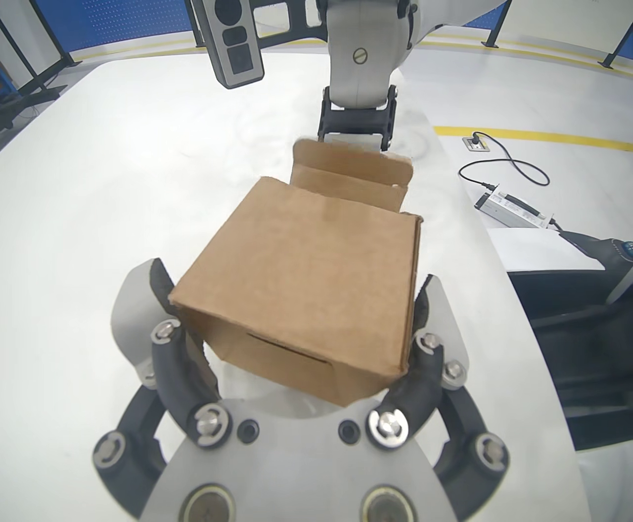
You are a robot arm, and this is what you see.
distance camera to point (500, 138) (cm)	129.5
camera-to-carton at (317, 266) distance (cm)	9.5
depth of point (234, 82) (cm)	17.3
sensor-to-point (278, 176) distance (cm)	24.8
